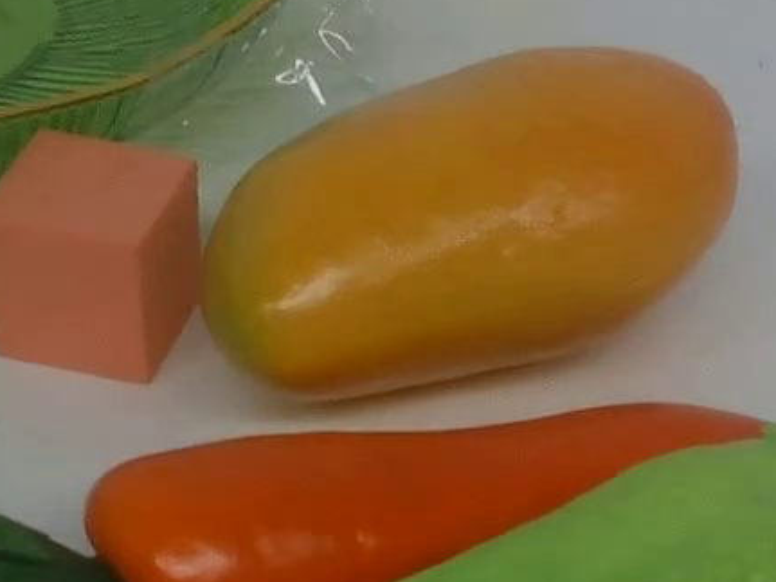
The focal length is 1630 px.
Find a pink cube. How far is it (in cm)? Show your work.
Pixel: (89, 240)
Edges: (66, 368), (108, 141)
Apparent size = √((108 - 66)² + (368 - 141)²) = 231 px
Actual size ≈ 4.7 cm
Distance from the camera = focal length × actual size / apparent size = 1630 × 4.7 / 231 = 33.2 cm
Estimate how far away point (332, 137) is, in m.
0.314
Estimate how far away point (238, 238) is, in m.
0.302
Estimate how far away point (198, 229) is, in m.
0.344
